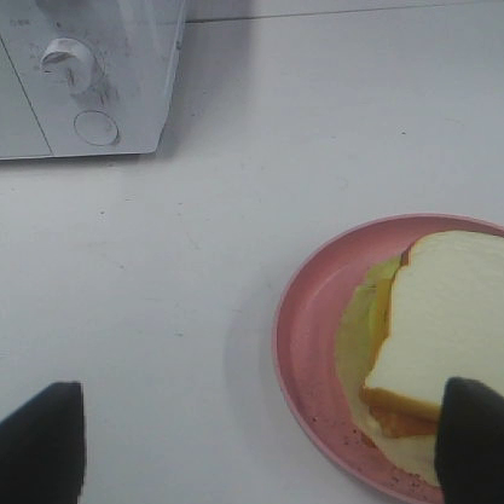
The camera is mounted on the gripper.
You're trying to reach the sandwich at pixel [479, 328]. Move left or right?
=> Right
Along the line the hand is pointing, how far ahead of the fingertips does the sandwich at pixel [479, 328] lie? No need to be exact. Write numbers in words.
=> Twenty-one centimetres
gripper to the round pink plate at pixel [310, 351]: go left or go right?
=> Right
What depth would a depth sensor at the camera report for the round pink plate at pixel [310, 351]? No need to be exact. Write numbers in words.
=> Forty centimetres
